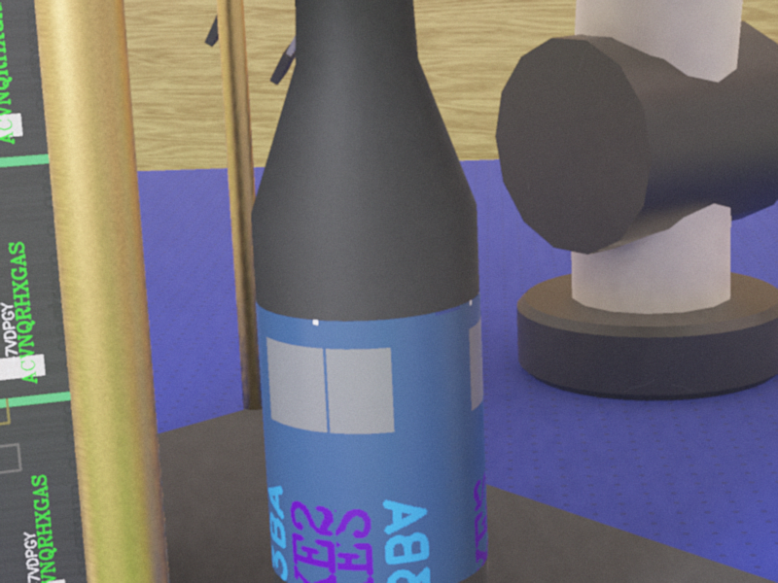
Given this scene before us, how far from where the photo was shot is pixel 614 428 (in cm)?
71.9

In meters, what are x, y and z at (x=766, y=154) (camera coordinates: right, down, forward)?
(0.174, -0.063, 0.768)

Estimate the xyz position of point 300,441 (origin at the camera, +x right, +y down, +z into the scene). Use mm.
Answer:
(-23, 39, 431)

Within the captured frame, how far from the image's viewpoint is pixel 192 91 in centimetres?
362.1

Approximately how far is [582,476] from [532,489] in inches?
0.94

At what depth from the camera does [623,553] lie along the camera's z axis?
559 mm

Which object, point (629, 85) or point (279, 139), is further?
point (629, 85)

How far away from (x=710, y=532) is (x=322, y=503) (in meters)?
0.216

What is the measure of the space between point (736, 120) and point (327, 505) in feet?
1.269

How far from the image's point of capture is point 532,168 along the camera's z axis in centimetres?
77.5

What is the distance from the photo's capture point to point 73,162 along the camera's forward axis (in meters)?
0.215

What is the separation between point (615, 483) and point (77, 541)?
28.9 centimetres

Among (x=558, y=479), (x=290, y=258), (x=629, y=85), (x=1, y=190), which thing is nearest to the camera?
(x=1, y=190)

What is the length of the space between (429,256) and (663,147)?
0.326 meters

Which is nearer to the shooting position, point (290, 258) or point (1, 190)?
point (1, 190)

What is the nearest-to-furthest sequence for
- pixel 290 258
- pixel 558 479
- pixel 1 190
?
1. pixel 1 190
2. pixel 290 258
3. pixel 558 479

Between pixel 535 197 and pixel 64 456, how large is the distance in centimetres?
40.4

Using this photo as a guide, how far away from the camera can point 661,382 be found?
74.8cm

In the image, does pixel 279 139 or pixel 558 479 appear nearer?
pixel 279 139

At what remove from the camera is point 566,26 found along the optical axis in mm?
3243

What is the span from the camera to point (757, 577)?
535 millimetres

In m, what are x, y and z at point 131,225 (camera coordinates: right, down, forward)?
(-0.034, -0.009, 0.220)

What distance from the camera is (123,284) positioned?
8.65 inches
